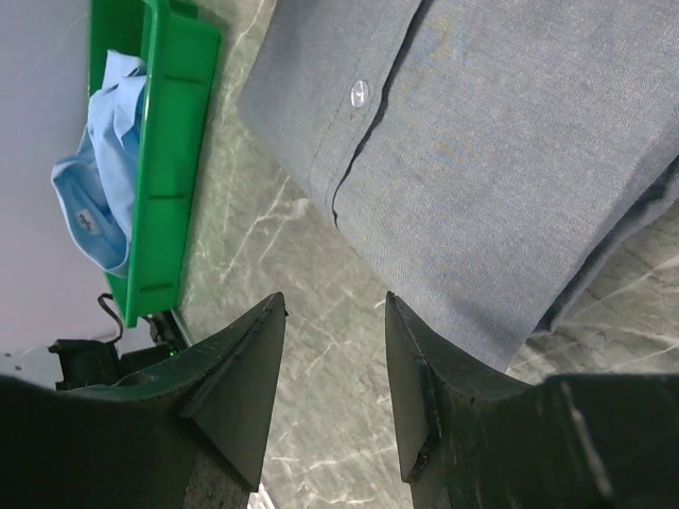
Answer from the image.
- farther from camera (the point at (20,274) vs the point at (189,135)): the point at (20,274)
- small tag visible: yes
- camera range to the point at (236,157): 38.4 cm
